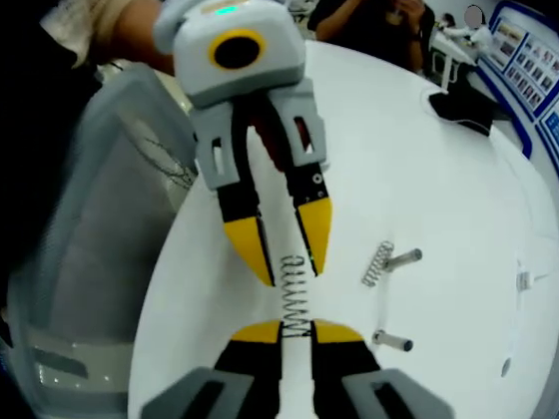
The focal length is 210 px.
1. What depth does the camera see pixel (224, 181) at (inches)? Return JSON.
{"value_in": 4.9}
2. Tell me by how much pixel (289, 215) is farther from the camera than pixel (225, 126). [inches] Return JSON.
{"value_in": 4.1}
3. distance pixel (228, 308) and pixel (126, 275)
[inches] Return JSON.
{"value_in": 6.1}
